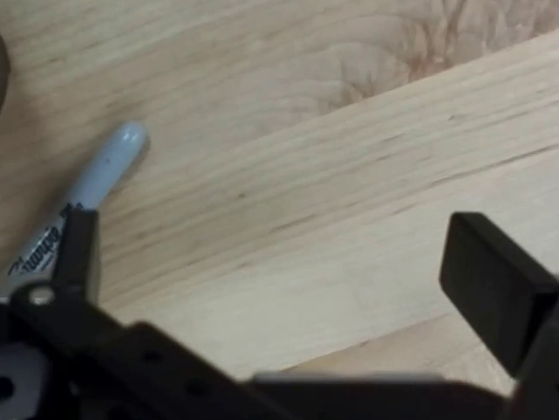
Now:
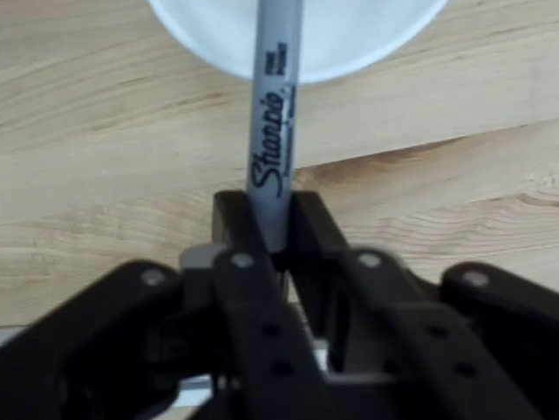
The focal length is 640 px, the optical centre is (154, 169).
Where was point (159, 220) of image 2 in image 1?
out of view
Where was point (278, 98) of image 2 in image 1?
moved
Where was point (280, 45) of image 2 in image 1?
moved
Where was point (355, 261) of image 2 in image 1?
on the gripper
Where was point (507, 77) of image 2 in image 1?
[315, 281]
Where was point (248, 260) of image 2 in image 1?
on the gripper
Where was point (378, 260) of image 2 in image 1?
on the gripper
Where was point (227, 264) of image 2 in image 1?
on the gripper
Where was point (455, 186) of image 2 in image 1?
out of view
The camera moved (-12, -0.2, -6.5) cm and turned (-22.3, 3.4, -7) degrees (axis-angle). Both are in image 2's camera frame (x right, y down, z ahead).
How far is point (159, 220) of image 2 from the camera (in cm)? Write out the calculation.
Same point in image 1: out of view, so can't triangulate
Depth ≈ 33.8 cm
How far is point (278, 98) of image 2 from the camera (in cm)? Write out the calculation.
Same point in image 1: it moved, so can't triangulate
Depth ≈ 15.5 cm
